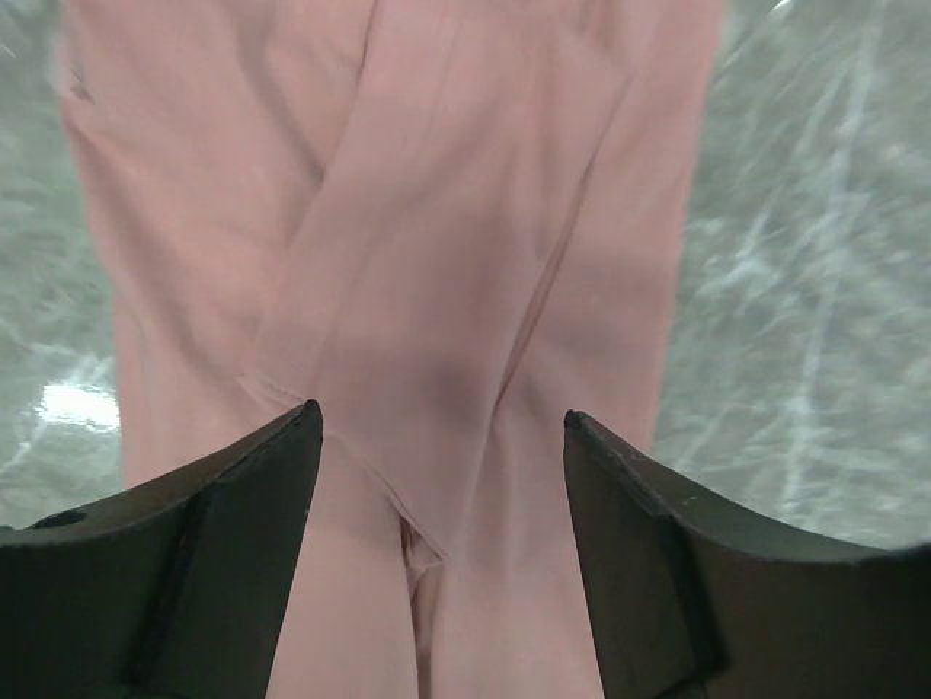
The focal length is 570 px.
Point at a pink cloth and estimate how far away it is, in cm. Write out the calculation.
Position in the image: (399, 211)
Endpoints: (117, 349), (664, 349)
Apparent size = 664 − 117 = 547 px
Actual size ≈ 22.2 cm
Depth = focal length × actual size ÷ apparent size = 570 × 22.2 ÷ 547 = 23.1 cm
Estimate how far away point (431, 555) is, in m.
0.247
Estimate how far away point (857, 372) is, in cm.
27.8
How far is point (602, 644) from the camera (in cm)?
10.8
